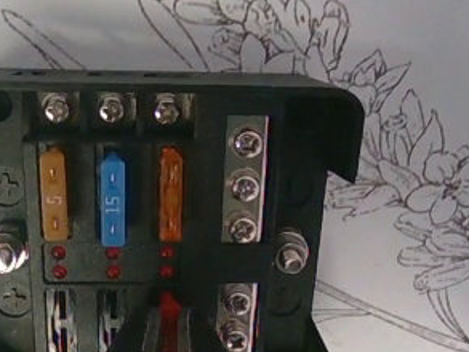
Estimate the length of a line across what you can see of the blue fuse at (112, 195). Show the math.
Physical span: about 2.1 cm
Edges: (112, 152), (112, 245)
Span in pixels = 245 - 152 = 93 px
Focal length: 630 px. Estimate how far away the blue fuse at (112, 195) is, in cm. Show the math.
Distance = focal length * physical span / span in pixels = 630 * 2.1 / 93 = 14.2 cm
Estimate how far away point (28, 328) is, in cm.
15.8
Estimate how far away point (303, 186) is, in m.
0.15
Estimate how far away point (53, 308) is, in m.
0.15
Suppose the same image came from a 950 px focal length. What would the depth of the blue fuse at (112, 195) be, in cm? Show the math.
Distance = focal length * physical span / span in pixels = 950 * 2.1 / 93 = 21.5 cm
